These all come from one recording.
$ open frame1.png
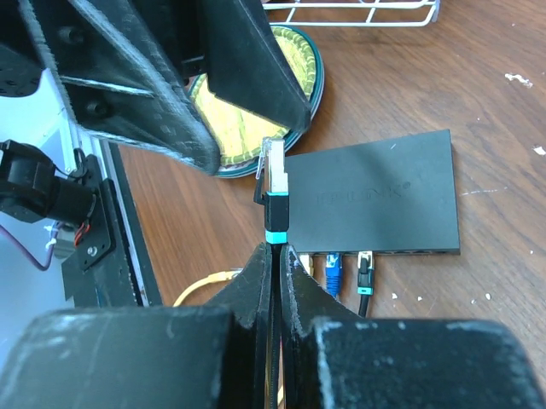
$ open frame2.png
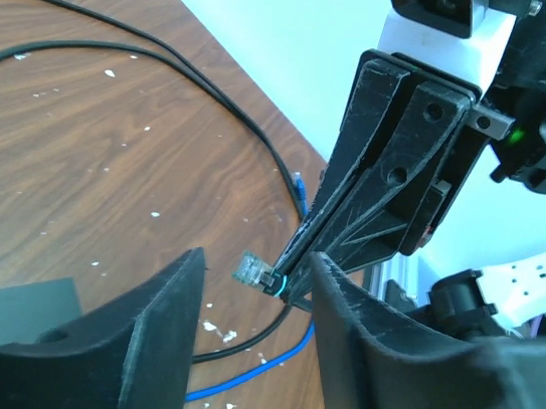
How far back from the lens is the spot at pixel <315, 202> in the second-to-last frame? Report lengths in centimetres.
31.3
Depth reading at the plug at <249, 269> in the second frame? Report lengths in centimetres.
15.4
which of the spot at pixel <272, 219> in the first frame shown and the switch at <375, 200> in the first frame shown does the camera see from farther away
switch at <375, 200> in the first frame shown
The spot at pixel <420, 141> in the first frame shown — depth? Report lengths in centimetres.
28.0
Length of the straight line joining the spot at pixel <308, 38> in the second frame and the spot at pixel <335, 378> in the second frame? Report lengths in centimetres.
67.1
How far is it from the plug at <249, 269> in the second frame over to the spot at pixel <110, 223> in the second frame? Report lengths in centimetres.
23.2
